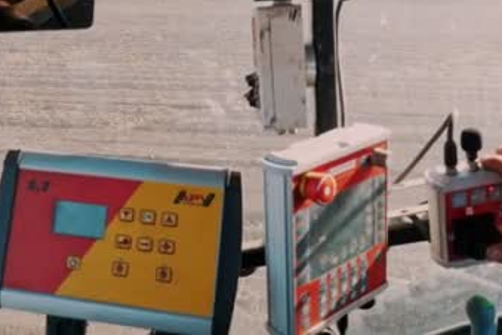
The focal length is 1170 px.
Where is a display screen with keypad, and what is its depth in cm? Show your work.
Position in the image: (114, 240)
Edge pixels: (11, 229), (216, 252)
Apparent size = √((216 - 11)² + (252 - 229)²) = 206 px
True size ≈ 20.0 cm
Distance = focal length × true size / apparent size = 1170 × 20.0 / 206 = 113.6 cm
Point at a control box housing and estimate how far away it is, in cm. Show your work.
Position in the image: (280, 67)
Edge pixels: (276, 5), (286, 132)
Apparent size = √((286 - 276)² + (132 - 5)²) = 127 px
True size ≈ 13.6 cm
Distance = focal length × true size / apparent size = 1170 × 13.6 / 127 = 125.3 cm
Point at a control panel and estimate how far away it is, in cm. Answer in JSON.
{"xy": [476, 209], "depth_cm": 111.5}
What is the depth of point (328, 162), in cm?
106.8
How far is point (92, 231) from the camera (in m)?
1.136
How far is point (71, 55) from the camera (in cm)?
142.9
